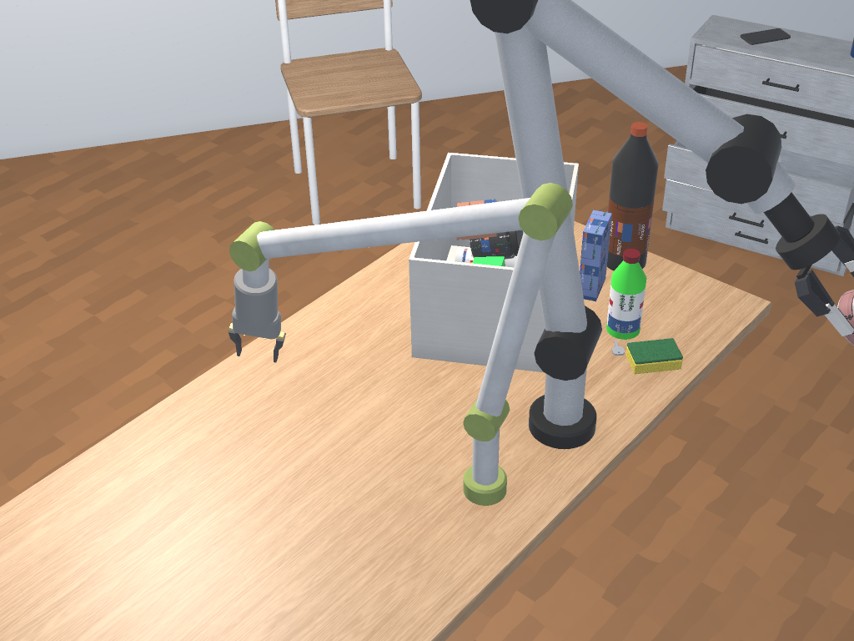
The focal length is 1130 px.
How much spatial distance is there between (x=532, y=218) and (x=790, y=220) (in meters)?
0.37

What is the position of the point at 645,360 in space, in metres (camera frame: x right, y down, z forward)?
(0.392, 0.071, 2.035)

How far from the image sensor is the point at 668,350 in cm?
205.5

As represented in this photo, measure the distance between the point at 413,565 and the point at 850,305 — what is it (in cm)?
73.6

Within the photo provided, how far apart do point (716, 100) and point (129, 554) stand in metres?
2.57

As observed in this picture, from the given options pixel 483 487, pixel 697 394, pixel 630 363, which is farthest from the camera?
pixel 697 394

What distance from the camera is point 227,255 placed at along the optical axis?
3.96 m

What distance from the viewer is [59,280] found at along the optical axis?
12.658 ft

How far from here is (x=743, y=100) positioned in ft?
12.49

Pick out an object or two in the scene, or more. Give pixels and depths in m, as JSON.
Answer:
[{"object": "box", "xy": [595, 254], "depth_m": 2.160}, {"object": "bottle", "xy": [626, 297], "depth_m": 2.071}]

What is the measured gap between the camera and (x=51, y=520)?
1793 millimetres

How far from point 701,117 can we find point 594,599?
1577 millimetres

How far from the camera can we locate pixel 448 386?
6.665 feet

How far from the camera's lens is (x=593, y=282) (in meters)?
2.20

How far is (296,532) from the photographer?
1.76m

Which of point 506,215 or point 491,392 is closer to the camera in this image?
point 506,215

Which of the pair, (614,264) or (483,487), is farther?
(614,264)

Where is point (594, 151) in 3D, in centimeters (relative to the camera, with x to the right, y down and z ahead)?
(66.4, -67.1, 449.9)
